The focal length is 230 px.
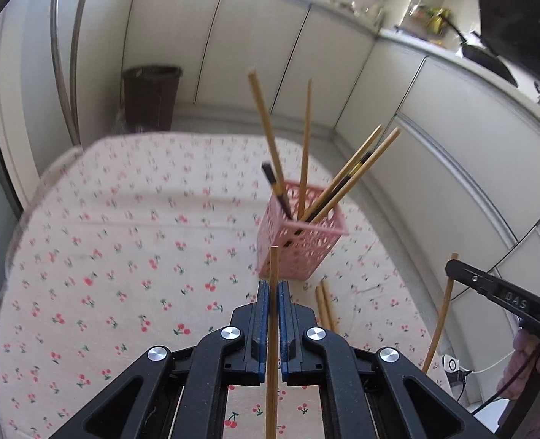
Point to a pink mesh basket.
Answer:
[300, 241]

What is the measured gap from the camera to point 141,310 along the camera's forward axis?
21.3cm

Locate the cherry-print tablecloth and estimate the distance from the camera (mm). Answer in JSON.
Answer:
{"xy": [123, 248], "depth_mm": 255}

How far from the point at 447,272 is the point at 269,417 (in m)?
0.21

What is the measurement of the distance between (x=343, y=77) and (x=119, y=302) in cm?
134.0

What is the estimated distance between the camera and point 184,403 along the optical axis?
0.04 metres

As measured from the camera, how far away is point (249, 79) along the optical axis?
0.19 meters

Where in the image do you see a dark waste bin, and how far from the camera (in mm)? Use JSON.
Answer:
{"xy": [153, 96], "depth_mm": 719}

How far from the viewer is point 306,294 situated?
290 millimetres

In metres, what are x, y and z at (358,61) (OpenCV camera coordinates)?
(0.466, -0.859, 0.991)

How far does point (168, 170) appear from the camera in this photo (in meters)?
0.37

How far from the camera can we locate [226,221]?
0.34 metres

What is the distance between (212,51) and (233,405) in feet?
3.93

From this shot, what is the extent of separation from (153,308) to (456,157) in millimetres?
911

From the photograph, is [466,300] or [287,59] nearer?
[466,300]

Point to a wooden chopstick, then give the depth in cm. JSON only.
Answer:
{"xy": [273, 363], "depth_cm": 10.2}

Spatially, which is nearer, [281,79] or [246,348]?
[246,348]

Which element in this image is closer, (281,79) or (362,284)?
(362,284)

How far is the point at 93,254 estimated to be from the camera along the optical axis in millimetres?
234

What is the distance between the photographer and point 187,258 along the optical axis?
27.7cm

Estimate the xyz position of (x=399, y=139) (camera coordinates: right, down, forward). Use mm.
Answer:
(550, -348, 853)
